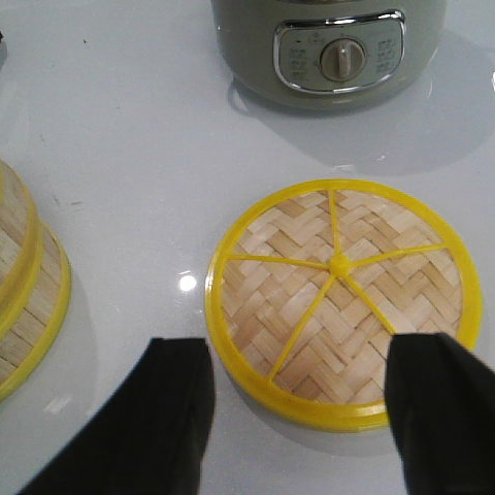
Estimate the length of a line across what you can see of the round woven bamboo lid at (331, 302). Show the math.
Physical size ≈ 21.7 cm
Opposite edges: (241, 385), (432, 212)
Size in the image = √((432 − 241)² + (385 − 212)²) = 258 px
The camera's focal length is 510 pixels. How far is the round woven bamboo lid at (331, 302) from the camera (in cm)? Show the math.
Depth = focal length × physical size ÷ size in the image = 510 × 21.7 ÷ 258 = 42.9 cm
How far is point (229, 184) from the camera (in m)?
0.504
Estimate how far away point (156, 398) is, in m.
0.084
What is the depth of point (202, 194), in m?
0.499
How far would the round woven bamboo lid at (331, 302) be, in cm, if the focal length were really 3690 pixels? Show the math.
Depth = focal length × physical size ÷ size in the image = 3690 × 21.7 ÷ 258 = 310.4 cm
